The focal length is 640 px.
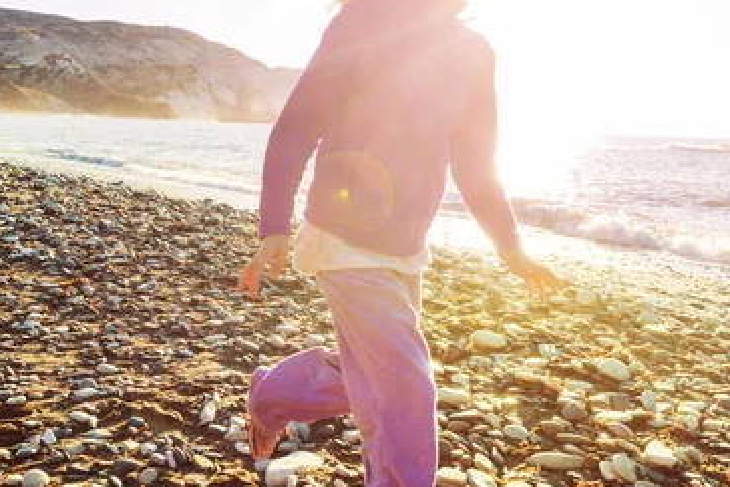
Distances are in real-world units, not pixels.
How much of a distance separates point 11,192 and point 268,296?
7765mm

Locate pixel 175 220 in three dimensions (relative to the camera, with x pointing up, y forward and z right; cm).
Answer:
(42, 1117, -338)

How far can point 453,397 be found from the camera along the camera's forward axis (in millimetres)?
4716

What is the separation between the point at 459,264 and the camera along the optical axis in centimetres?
1072

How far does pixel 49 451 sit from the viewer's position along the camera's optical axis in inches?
135

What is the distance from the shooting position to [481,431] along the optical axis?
428 centimetres

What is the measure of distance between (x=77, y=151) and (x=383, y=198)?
102ft

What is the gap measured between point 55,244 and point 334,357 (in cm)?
650

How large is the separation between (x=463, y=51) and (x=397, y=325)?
1215 millimetres

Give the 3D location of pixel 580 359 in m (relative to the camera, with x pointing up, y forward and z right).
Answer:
(-1.05, 6.04, 1.90)

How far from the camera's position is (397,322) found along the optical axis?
2.67 metres

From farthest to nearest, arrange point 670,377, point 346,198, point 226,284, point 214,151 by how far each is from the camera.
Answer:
1. point 214,151
2. point 226,284
3. point 670,377
4. point 346,198

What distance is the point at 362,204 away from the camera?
266 centimetres

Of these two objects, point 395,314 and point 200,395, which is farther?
point 200,395

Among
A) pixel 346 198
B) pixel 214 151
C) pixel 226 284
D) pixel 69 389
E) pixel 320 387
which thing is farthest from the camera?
pixel 214 151

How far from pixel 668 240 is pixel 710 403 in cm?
1214

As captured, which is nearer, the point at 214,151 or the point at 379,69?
the point at 379,69

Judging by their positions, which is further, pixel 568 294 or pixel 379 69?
pixel 568 294

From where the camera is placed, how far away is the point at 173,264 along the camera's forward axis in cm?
805

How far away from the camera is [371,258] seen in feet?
8.85

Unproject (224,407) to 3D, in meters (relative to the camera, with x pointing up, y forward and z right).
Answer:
(-1.14, 4.30, -0.98)

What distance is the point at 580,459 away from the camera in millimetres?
4003

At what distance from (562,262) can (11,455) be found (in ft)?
36.8
